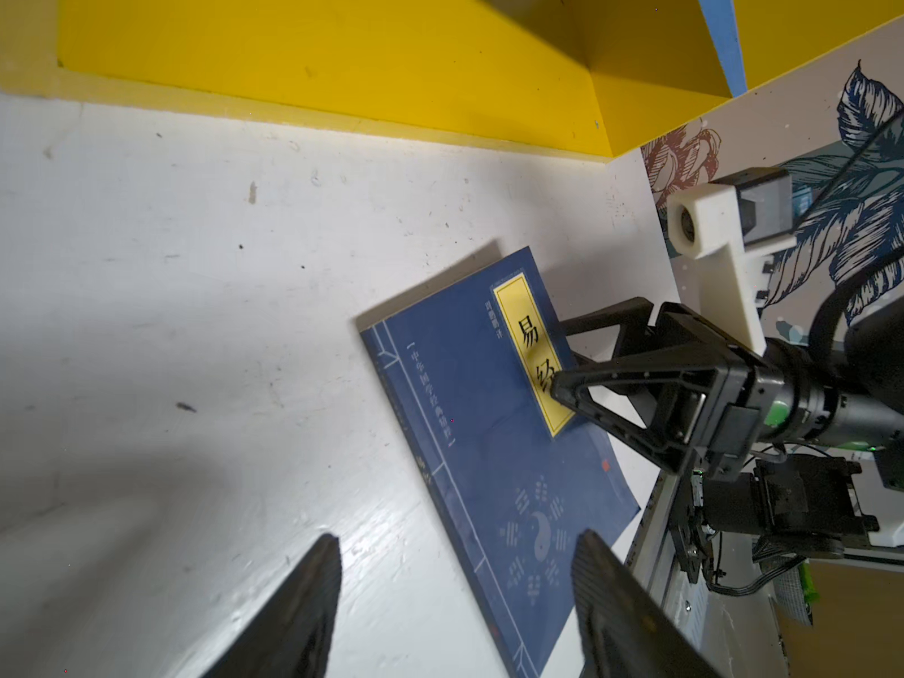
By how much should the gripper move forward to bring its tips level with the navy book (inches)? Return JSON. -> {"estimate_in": 3.5}
